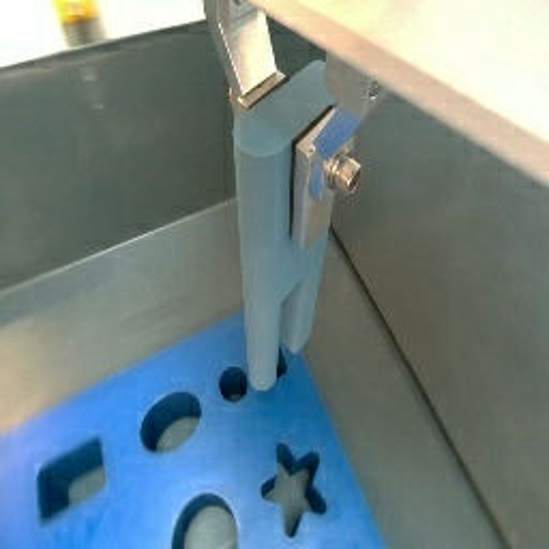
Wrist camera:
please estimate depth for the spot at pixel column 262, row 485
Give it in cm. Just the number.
23.6
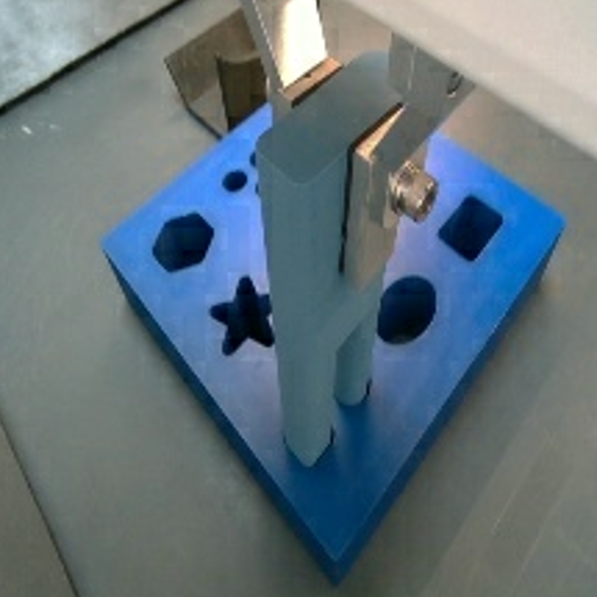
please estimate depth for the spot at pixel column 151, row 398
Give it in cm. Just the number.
30.2
